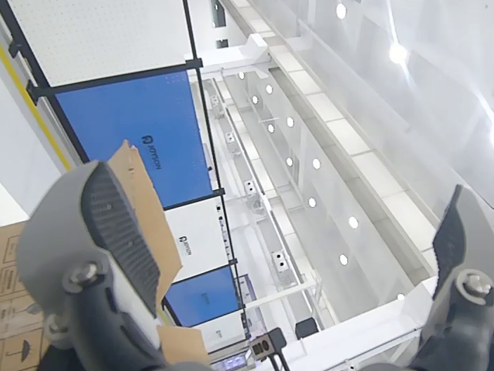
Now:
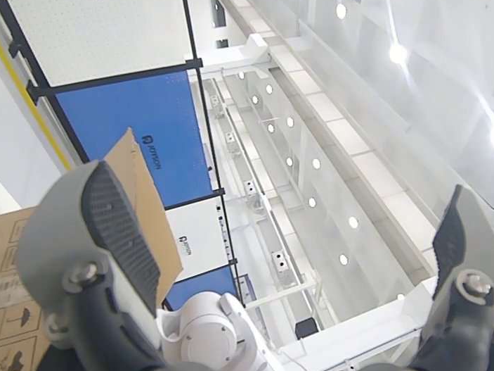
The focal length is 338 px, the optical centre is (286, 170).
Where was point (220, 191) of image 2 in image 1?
[220, 191]
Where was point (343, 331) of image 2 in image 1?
[344, 331]
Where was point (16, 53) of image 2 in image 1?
[16, 54]
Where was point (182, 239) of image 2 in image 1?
[182, 239]
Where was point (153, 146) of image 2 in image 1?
[153, 146]
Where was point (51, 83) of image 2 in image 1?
[51, 83]
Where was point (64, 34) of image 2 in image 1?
[64, 34]
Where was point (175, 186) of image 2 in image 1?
[174, 187]
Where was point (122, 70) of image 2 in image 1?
[122, 70]
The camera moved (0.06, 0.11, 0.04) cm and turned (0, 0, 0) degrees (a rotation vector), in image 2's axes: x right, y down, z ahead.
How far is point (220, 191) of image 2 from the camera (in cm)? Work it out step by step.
In image 1: (220, 191)
Lens distortion: small
Corrected for the turn = (220, 191) rotated by (0, 0, 0) degrees = (220, 191)
Disparity in x = 220 − 220 = 0 px, too small to triangulate
Estimated depth ≈ 362.5 cm
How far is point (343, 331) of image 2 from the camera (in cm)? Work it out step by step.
In image 1: (344, 331)
Lens distortion: small
Corrected for the turn = (344, 331) rotated by (0, 0, 0) degrees = (344, 331)
Disparity in x = 344 − 343 = 1 px, too small to triangulate
Estimated depth ≈ 687.8 cm
